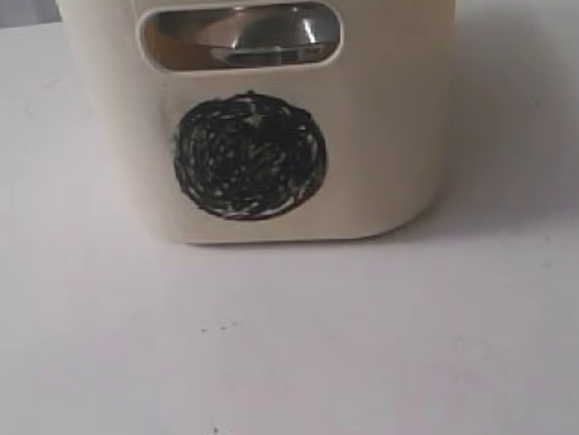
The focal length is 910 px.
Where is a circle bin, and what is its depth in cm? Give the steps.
Position in the image: (269, 74)
Endpoints: (86, 80), (448, 80)
Size in pixels = 448 − 86 = 362 px
Actual size ≈ 15.4 cm
Depth = focal length × actual size ÷ size in pixels = 910 × 15.4 ÷ 362 = 38.7 cm
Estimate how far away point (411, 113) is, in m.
0.384
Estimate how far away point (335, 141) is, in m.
0.383
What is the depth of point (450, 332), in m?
0.369
